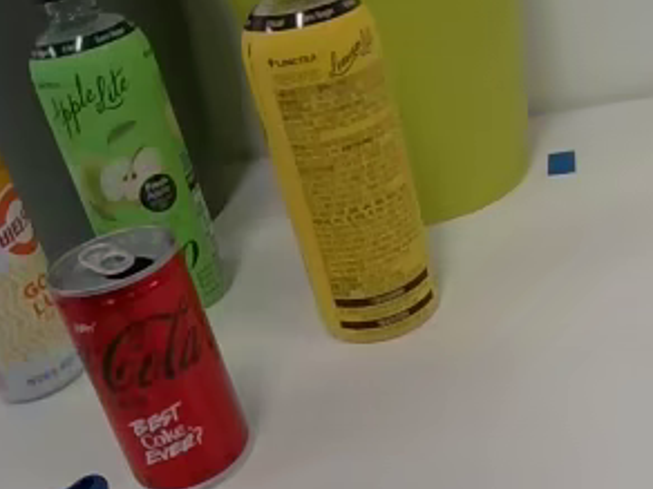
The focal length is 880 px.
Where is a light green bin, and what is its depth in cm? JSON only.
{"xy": [403, 3], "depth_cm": 48.7}
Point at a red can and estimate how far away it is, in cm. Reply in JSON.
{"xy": [150, 358], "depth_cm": 34.2}
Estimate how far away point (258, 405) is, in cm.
42.0
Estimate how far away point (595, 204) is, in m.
0.54
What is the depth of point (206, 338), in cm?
36.4
